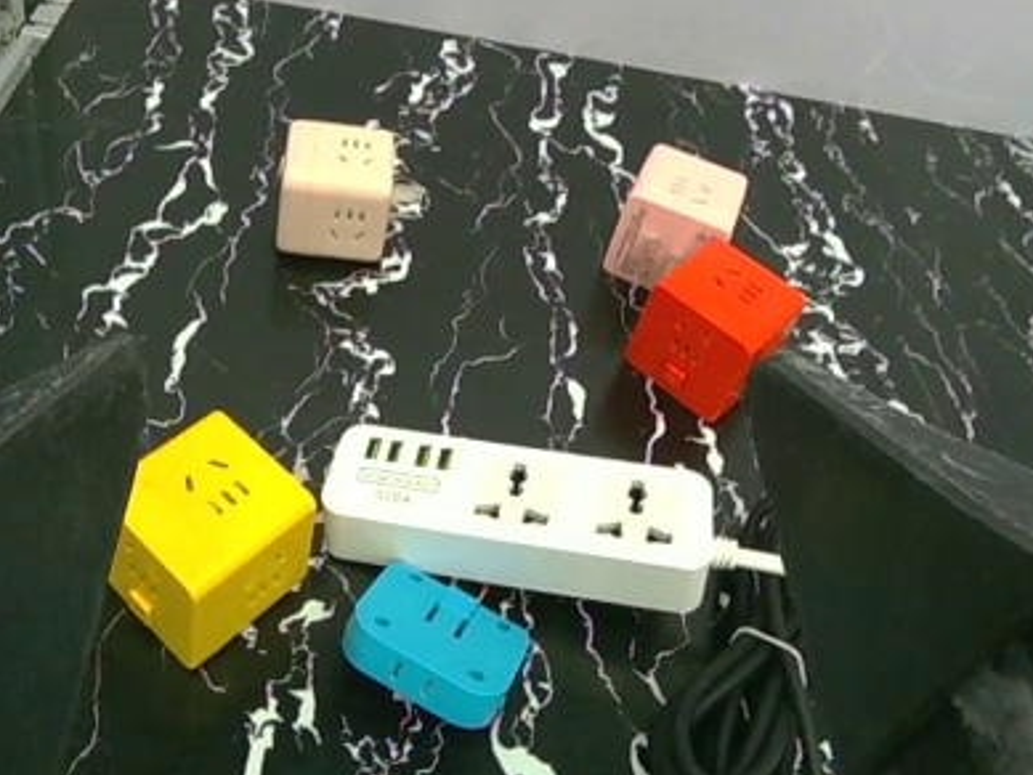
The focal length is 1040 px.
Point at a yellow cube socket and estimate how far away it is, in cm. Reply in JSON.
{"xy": [216, 532], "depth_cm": 37.0}
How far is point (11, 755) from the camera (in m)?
0.10
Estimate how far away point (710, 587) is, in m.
0.46
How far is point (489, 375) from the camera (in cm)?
53.0
